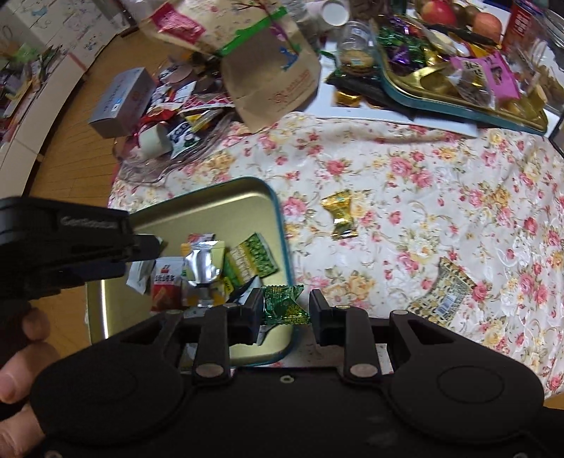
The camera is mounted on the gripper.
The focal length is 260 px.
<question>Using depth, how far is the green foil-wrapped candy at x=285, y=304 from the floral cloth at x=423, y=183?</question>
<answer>22.8 cm.</answer>
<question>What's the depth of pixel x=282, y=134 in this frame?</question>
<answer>29.6 cm.</answer>
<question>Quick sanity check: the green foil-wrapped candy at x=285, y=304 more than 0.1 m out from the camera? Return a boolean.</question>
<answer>True</answer>
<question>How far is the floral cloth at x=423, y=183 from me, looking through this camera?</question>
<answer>27.3 cm.</answer>
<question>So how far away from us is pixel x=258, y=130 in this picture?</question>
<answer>33.4 cm.</answer>
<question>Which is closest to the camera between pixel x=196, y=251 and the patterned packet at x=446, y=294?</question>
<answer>The patterned packet at x=446, y=294.</answer>
